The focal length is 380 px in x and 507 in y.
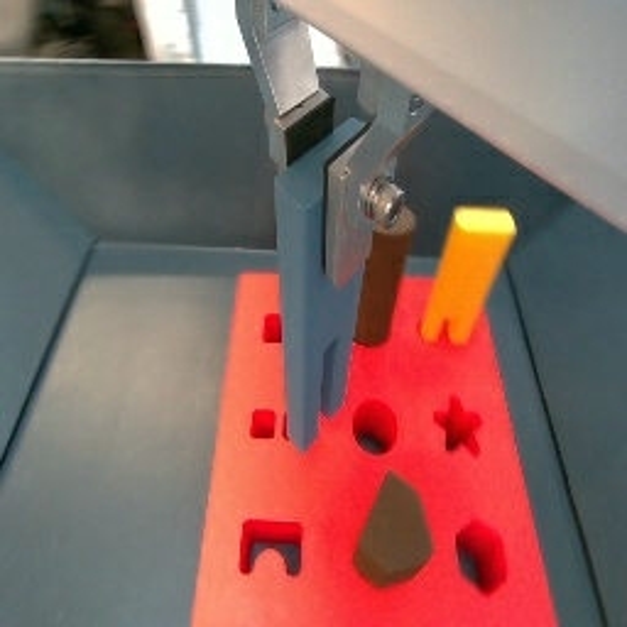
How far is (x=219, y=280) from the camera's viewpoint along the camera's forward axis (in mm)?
432

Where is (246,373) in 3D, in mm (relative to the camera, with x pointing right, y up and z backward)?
(-50, -38, -320)

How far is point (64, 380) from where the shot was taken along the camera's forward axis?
0.372m

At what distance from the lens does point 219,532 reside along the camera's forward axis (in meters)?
0.263

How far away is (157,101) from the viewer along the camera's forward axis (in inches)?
14.78

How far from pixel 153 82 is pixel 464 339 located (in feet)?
1.123

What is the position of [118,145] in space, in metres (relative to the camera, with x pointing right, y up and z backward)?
(-0.197, 0.132, -0.399)

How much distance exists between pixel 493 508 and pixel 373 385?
108 mm

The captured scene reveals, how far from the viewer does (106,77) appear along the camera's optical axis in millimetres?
366

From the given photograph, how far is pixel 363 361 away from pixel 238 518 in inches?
5.38

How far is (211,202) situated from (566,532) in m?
0.410

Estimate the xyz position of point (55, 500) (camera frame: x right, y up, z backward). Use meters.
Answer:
(-0.213, -0.119, -0.320)

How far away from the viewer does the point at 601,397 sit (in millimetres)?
324

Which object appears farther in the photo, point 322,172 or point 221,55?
point 221,55

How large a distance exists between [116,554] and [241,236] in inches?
10.55

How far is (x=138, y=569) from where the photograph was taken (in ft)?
0.975

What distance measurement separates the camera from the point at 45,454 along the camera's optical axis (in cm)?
33.9

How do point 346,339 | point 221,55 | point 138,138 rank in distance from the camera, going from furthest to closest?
point 221,55, point 138,138, point 346,339

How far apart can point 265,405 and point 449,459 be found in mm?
145

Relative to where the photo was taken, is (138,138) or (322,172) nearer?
(322,172)

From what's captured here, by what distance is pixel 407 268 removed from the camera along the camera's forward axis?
1.460 feet

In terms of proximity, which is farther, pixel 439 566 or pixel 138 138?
pixel 138 138

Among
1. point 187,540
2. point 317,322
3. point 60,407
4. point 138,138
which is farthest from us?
point 138,138
